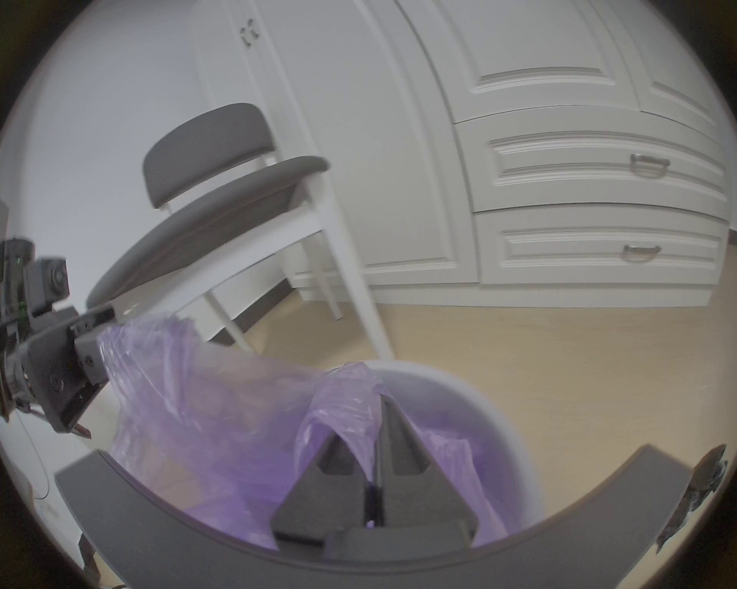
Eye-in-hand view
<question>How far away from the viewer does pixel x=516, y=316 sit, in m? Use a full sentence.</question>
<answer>Looking through the camera, pixel x=516, y=316 is about 0.43m away.</answer>
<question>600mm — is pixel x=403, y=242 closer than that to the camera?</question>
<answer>yep</answer>
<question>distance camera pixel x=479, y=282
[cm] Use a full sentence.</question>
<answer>Pixel x=479, y=282 has a depth from the camera of 46cm.</answer>
